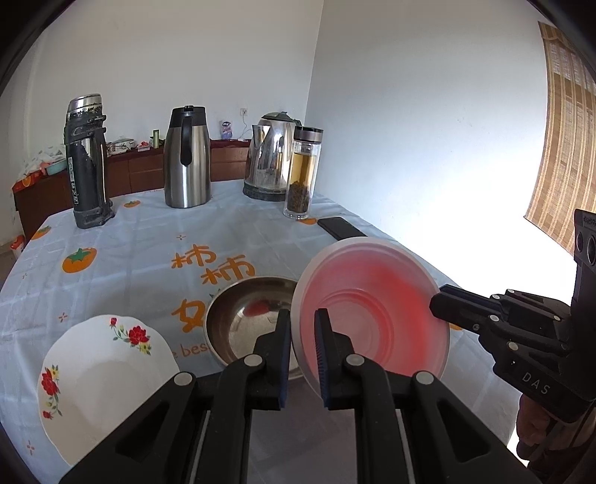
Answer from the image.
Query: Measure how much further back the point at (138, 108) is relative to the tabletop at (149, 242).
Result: 1.2 m
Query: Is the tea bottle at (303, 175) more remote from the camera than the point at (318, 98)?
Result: No
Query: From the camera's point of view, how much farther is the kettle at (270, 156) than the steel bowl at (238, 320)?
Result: 0.4 m
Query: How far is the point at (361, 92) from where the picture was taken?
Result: 1.7 m
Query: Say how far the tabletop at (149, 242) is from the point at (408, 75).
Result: 2.0 m
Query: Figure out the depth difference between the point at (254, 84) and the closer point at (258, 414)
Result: 1.8 m
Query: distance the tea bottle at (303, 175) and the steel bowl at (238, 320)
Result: 0.4 m
